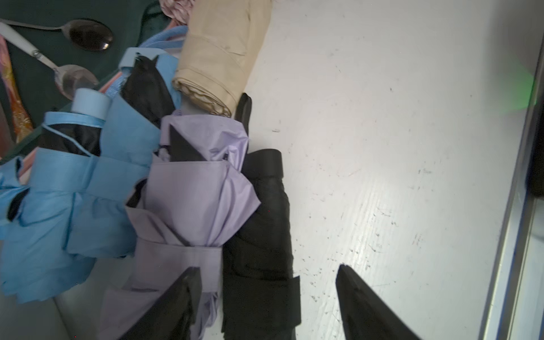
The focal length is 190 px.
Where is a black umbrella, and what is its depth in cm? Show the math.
Position in the image: (259, 235)
Opposite edges: (224, 244), (291, 244)
Span in pixels = 291 - 224 = 67 px
Actual span ≈ 5.3 cm
Distance = focal length · actual span / span in pixels = 190 · 5.3 / 67 = 15.0 cm
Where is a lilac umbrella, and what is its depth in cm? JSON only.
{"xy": [194, 188], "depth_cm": 13.9}
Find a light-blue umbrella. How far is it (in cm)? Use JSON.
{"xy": [58, 205], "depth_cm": 15.5}
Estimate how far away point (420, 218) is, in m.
0.181
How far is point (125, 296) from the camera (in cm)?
13.1
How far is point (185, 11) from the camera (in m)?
0.205
